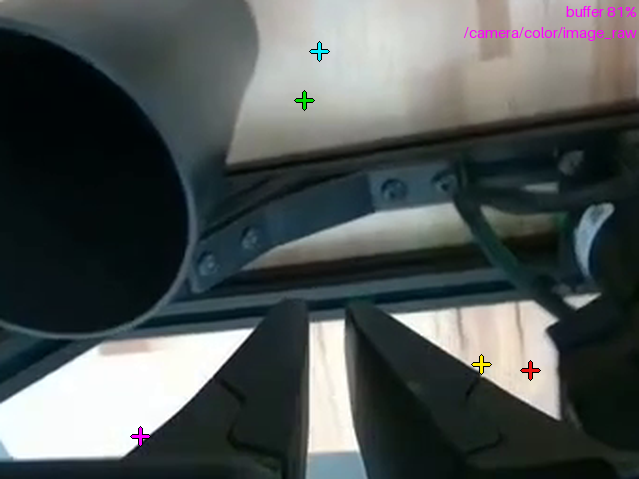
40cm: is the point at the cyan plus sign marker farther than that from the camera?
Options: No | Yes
No
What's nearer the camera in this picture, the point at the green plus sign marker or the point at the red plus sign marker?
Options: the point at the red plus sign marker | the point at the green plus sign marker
the point at the green plus sign marker
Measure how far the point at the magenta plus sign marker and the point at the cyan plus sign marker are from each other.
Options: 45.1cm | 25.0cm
25.0cm
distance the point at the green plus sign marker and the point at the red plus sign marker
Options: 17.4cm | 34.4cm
17.4cm
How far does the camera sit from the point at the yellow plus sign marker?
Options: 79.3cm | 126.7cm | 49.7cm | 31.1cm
31.1cm
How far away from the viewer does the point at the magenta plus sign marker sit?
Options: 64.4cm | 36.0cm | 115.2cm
36.0cm
